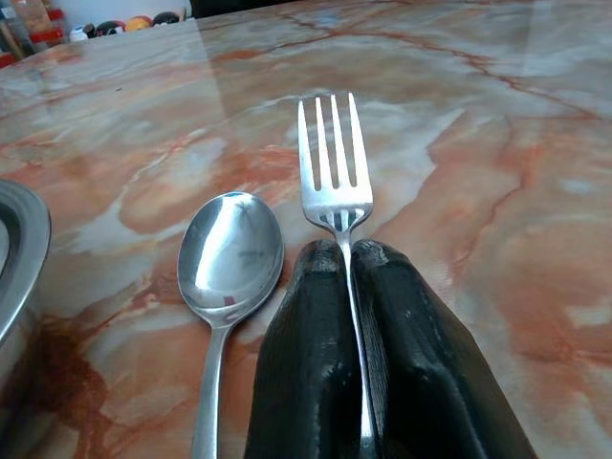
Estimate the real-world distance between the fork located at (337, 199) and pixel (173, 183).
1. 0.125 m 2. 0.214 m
1
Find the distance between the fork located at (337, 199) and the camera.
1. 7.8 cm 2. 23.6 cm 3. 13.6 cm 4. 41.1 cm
3
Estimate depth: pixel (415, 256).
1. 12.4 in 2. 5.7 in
2
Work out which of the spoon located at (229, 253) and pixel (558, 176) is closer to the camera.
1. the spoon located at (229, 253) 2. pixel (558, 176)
1
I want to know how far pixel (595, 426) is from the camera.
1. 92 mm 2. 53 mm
1
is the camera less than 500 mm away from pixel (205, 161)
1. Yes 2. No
1
